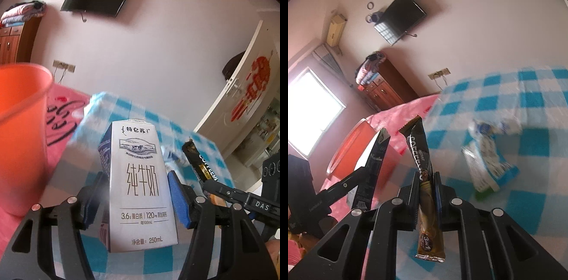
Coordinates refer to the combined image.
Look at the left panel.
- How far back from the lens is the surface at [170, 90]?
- Approximately 142.4 cm.
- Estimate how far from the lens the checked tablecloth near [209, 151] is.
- The depth is 53.4 cm.
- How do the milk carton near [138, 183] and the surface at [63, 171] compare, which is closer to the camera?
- The milk carton near [138, 183] is in front.
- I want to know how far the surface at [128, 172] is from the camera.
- Its depth is about 10.4 cm.
